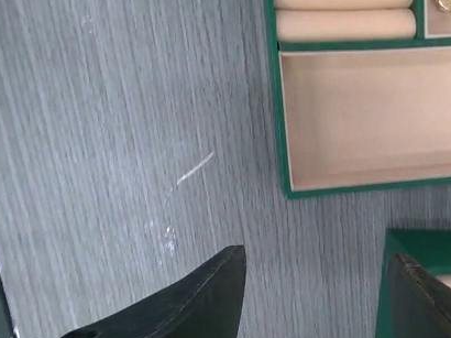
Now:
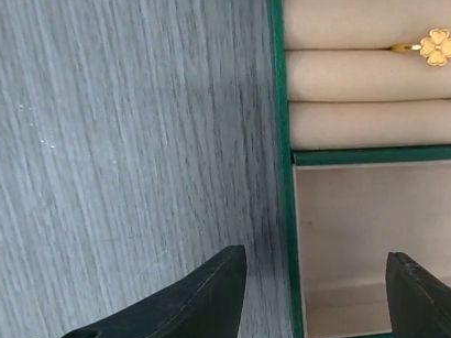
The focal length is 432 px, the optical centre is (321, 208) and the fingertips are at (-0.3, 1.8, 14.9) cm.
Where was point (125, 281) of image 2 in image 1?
[156, 156]
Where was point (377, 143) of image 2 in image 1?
[339, 38]
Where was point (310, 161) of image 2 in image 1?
[292, 49]
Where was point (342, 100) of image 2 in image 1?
[313, 7]
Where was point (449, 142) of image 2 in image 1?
[390, 38]
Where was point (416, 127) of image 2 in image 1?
[366, 27]
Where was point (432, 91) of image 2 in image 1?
[375, 1]
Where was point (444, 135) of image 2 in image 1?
[387, 34]
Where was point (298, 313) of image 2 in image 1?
[286, 169]
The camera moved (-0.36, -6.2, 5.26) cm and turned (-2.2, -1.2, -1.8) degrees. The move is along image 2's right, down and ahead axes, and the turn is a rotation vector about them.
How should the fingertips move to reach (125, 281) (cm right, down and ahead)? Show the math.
In image 1: (156, 156)
Lens distortion: small
With the camera's turn undone = (156, 156) rotated by (2.2, 1.2, 1.8) degrees = (167, 135)
Disparity in y = 135 - 281 = -146 px
Pixels from centre = 135 - 208 = -73 px
Depth = (focal length * move down - pixels from centre * move ahead) / disparity = (432 * (-6.2) - (-73) * 5.26) / (-146) = (-2678.4 - (-383.98)) / (-146) = -2294.42 / (-146) = 15.7 cm
Right of the camera = (x - centre x) * depth / focal length = (125 - 321) * 15.7 / 432 = -7.1 cm
Down from the camera = (y - centre y) * depth / focal length = (281 - 208) * 15.7 / 432 = 2.7 cm
Offset = (right, down, depth) - fingertips = (-7.1, 2.7, 15.7) - (-0.3, 1.8, 14.9) = (-6.8, 0.9, 0.8) cm
Between the fingers? no
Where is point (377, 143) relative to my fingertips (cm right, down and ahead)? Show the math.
In image 1: (339, 38)
Lens distortion: small
With the camera's turn undone = (339, 38) rotated by (2.2, 1.2, 1.8) degrees = (354, 19)
Disparity in y = 19 - 143 = -124 px
Pixels from centre = 19 - 208 = -189 px
Depth = (focal length * move down - pixels from centre * move ahead) / disparity = (432 * (-6.2) - (-189) * 5.26) / (-124) = (-2678.4 - (-994.14)) / (-124) = -1684.26 / (-124) = 13.6 cm
Right of the camera = (x - centre x) * depth / focal length = (377 - 321) * 13.6 / 432 = 1.8 cm
Down from the camera = (y - centre y) * depth / focal length = (143 - 208) * 13.6 / 432 = -2.0 cm
Offset = (right, down, depth) - fingertips = (1.8, -2.0, 13.6) - (-0.3, 1.8, 14.9) = (2.1, -3.8, -1.3) cm
Between the fingers? no
